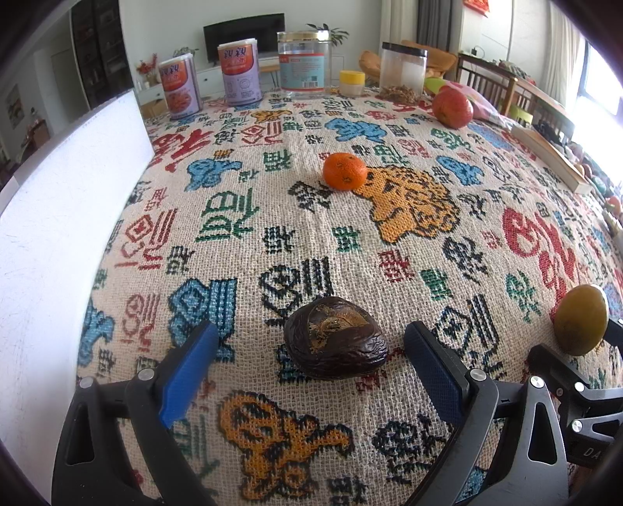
Operator: Please compute the straight-line distance between the surface at 495,353 and the surface at 475,129. Reply in plain English.
Robot: Roughly 0.390 m.
Operator: What is the true 3D distance from the surface at 314,310 to the surface at 392,314? Reply in plain English.
Robot: The distance is about 0.048 m.
Operator: Tell me the distance between the camera and the surface at 392,314. Reply in plain English.
Robot: Maybe 0.118 m.
Operator: Is the surface at 314,310 at a shallower depth than the surface at 150,230?
Robot: yes
Operator: ok so the surface at 343,362 and the surface at 475,129, which one is further away from the camera in this shot
Reply in plain English.
Robot: The surface at 475,129, I'd say.
Operator: What distance separates the surface at 495,353 from the camera? Reply in plain English.
Robot: Roughly 0.098 m.
Operator: What's the z-distance of the surface at 252,82 from the camera? Reply in plain English.
Robot: About 0.309 m from the camera.
Operator: Can you measure the surface at 252,82 to the surface at 343,362? Reply in plain English.
Robot: About 0.409 m apart.
